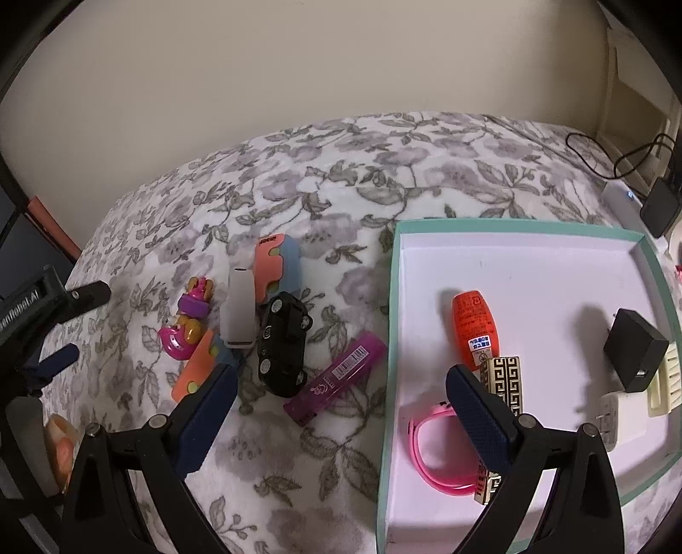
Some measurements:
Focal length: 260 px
Q: How far away does the surface at <265, 271> sit from the point where this was shot? Report lengths in m.
A: Its depth is about 0.213m.
Q: How far away does the surface at <388, 280> sit from the point where this was shot? Report lengths in m.
A: Its depth is about 0.203m.
Q: How far away does the surface at <321, 269> sit from the point where this was shot? Report lengths in m.
A: Its depth is about 0.224m.
Q: How far away does the surface at <200, 398> sit from the point where this was shot? Report lengths in m.
A: Its depth is about 0.077m.
Q: How far away does the surface at <383, 355> sit from the point where this was shot? Report lengths in m.
A: Its depth is about 0.174m.
Q: How far away does the surface at <183, 393> sit from the point where this was shot? Report lengths in m.
A: Its depth is about 0.171m.
Q: Need depth of the surface at <369, 399> from the camera. Report lengths in m.
A: The surface at <369, 399> sits about 0.161m away.
Q: Distance, the surface at <369, 399> to the surface at <388, 280>? Report lengths in m.
A: Around 0.092m, point to point.
